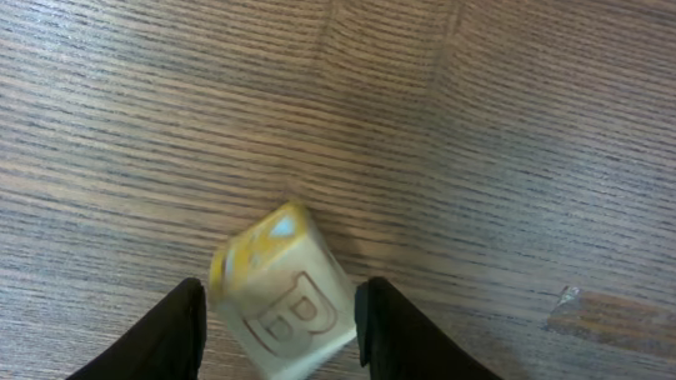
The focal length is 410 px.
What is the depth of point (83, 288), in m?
0.12
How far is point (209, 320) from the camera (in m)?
0.13
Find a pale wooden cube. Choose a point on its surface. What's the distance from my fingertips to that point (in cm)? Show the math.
Where the fingertips would meet: pixel (284, 299), depth: about 9.5 cm
Pale wooden cube: pixel (280, 284), depth: about 10.6 cm
Forward = object depth - fingertip depth = 10.6 - 9.5 = 1.1 cm
Right of the fingertips: about -0.1 cm
Down from the fingertips: about 0.0 cm
Straight-line distance = sqrt(forward^2 + right^2 + down^2) = sqrt(1.1^2 + (-0.1)^2 + 0.0^2) = 1.1 cm
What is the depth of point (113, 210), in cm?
12.2
